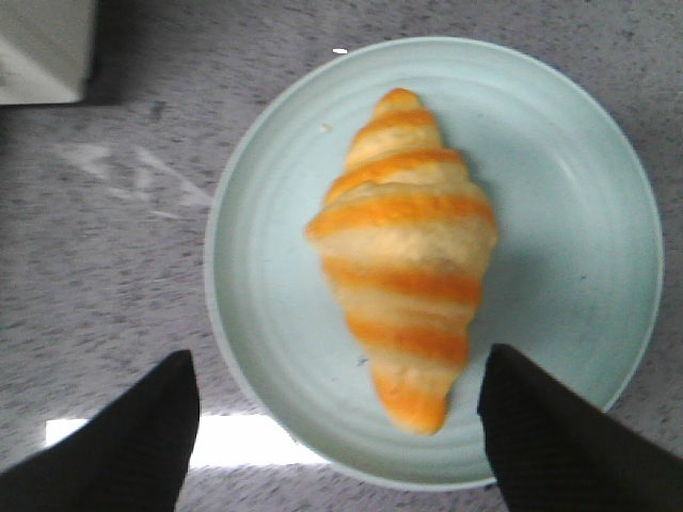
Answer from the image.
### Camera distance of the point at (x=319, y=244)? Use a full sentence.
Measured from the camera, the point at (x=319, y=244) is 23.1 cm away.

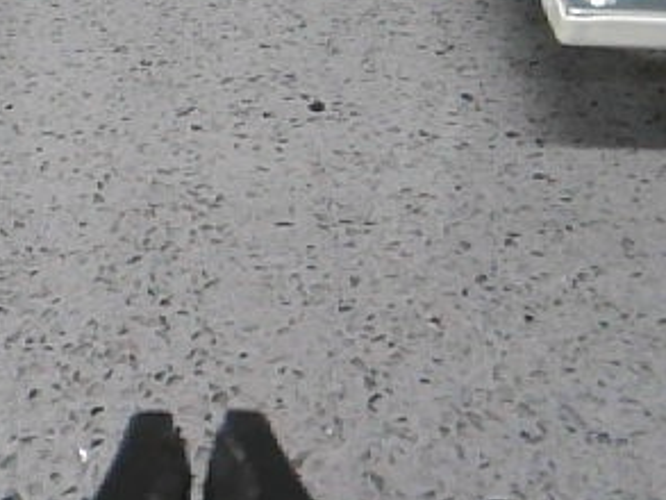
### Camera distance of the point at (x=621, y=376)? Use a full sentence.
Measured from the camera, the point at (x=621, y=376) is 20.0 cm away.

